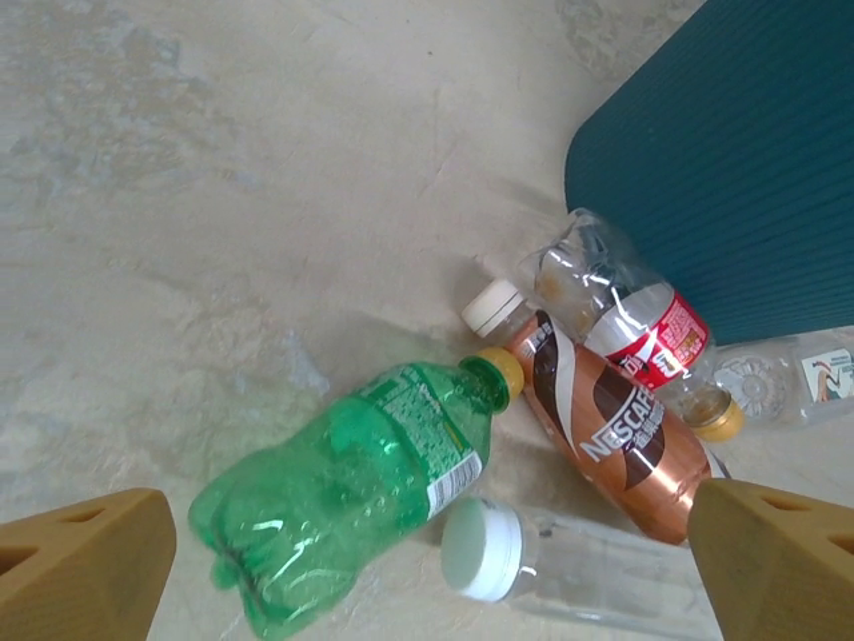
in the frame, does the green bottle located at x=340, y=496 sit left or right of the red-labelled bottle located at x=621, y=301?
Answer:
Left.
So to get the green bottle located at x=340, y=496 to the red-labelled bottle located at x=621, y=301, are we moving it closer to the camera or farther from the camera?
Answer:
Farther.
Is the direct distance between the brown Nescafe bottle located at x=621, y=448 and the gripper's fingertips at most 14 centimetres? Return a boolean.
Answer:
False
If the robot picked up the brown Nescafe bottle located at x=621, y=448 and carried it over to the red-labelled bottle located at x=621, y=301, would it move up or down in the image?
Answer:
Up.
